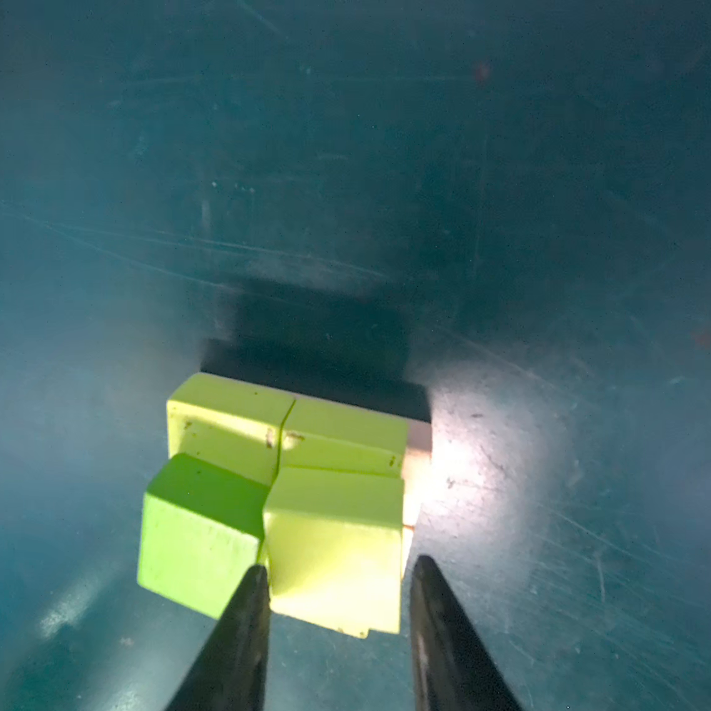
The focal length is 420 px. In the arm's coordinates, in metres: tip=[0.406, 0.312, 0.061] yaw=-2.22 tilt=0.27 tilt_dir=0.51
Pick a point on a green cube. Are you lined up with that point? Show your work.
Green cube: pixel (201, 517)
Going straight down, the gripper lands at: (323, 586)
Offset right in the image ≈ -0.028 m
Offset up in the image ≈ 0.012 m
Image right, in the arm's axes = (cos(yaw), sin(yaw)) = (cos(-2.22), sin(-2.22)) = (-0.605, -0.797)
Image up, in the arm's axes = (-sin(yaw), cos(yaw)) = (0.797, -0.605)
Move = offset right * image right + offset up * image up = -0.028 * (-0.605, -0.797) + 0.012 * (0.797, -0.605) = (0.027, 0.015) m
Goal = tip + move = (0.406, 0.312) + (0.027, 0.015) = (0.433, 0.327) m
Length of the move = sqrt(0.027^2 + 0.015^2) = 0.031 m
Lined up (within 0.02 m)? 0.031 >= 0.02, so no
